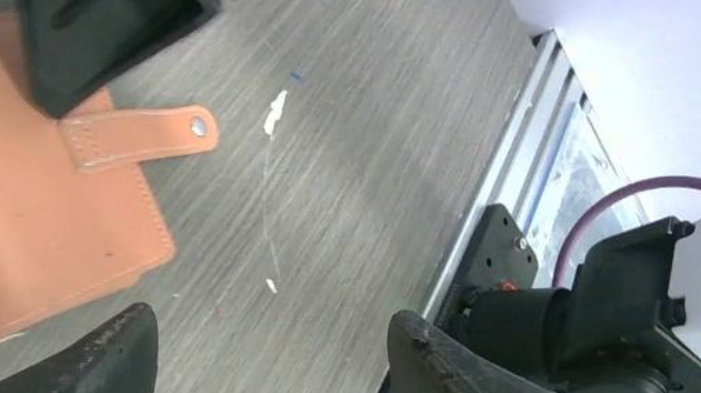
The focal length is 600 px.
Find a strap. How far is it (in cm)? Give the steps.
Position in the image: (119, 138)
Endpoints: (135, 111), (144, 160)
Span in the image = √((144 − 135)² + (160 − 111)²) = 50 px
Actual span ≈ 2.0 cm
Distance from the camera = focal length × actual span ÷ span in the image = 600 × 2.0 ÷ 50 = 24.0 cm
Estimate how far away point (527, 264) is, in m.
0.439
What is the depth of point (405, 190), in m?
0.373
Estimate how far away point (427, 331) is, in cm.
12.0
